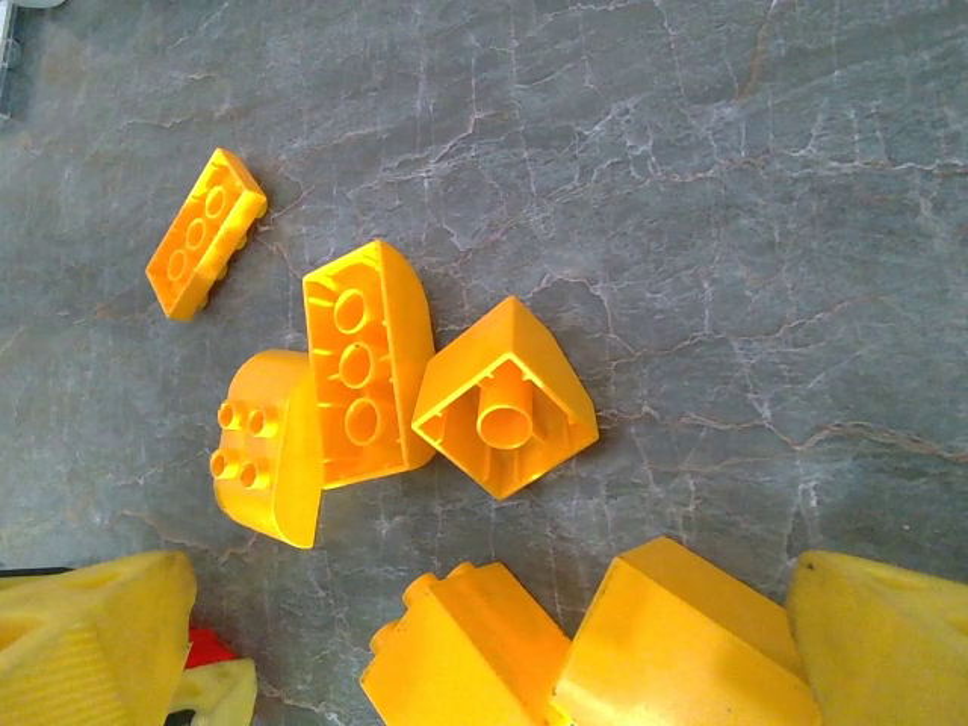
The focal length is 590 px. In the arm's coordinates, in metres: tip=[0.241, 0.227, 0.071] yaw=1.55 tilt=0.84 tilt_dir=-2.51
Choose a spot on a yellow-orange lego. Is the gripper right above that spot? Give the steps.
Yellow-orange lego: pixel (223, 204)
Spot straight below the gripper: (624, 543)
Error right in the image ≈ -0.158 m
Error up in the image ≈ 0.121 m
Image right, in the arm's axes = (cos(yaw), sin(yaw)) = (cos(1.55), sin(1.55)) = (0.021, 1.000)
Image up, in the arm's axes = (-sin(yaw), cos(yaw)) = (-1.000, 0.021)
Move = error right · image right + error up · image up = -0.158 · (0.021, 1.000) + 0.121 · (-1.000, 0.021) = (-0.124, -0.155) m
New position = tip + move = (0.241, 0.227) + (-0.124, -0.155) = (0.117, 0.072) m
Length of the move = √((-0.124)² + (-0.155)²) = 0.198 m
Lined up (within 0.02 m)? 0.198 ≥ 0.02, so no
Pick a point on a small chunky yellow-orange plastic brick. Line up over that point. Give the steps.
Small chunky yellow-orange plastic brick: pixel (368, 313)
Spot straight below the gripper: (624, 543)
Error right in the image ≈ -0.062 m
Error up in the image ≈ 0.060 m
Image right, in the arm's axes = (cos(yaw), sin(yaw)) = (cos(1.55), sin(1.55)) = (0.021, 1.000)
Image up, in the arm's axes = (-sin(yaw), cos(yaw)) = (-1.000, 0.021)
Move = error right · image right + error up · image up = -0.062 · (0.021, 1.000) + 0.060 · (-1.000, 0.021) = (-0.061, -0.061) m
New position = tip + move = (0.241, 0.227) + (-0.061, -0.061) = (0.180, 0.166) m
Length of the move = √((-0.061)² + (-0.061)²) = 0.086 m
Lined up to begin with (within 0.02 m)? 0.086 ≥ 0.02, so no
